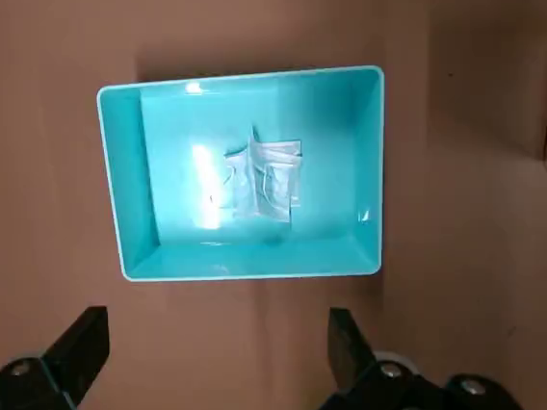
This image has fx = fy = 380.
the blue box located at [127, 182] from gripper fingertips - 0.37 metres.
claw alignment to the used mask - Right 0.04 metres, up 0.02 metres.
